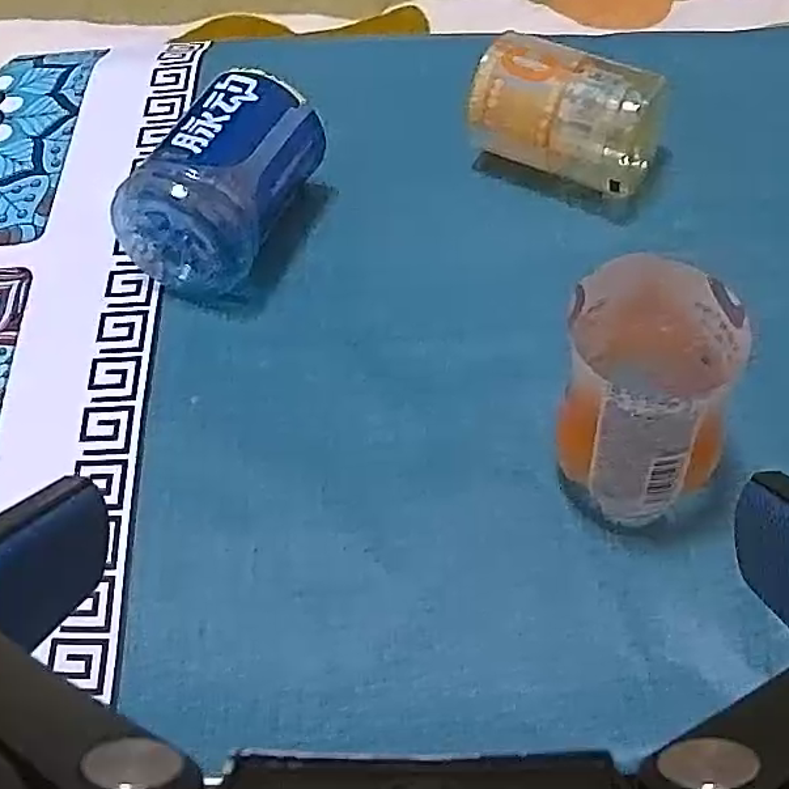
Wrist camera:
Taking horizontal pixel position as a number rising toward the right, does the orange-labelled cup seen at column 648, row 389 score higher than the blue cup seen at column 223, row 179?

yes

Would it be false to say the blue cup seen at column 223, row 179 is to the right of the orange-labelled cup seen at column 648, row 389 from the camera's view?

yes

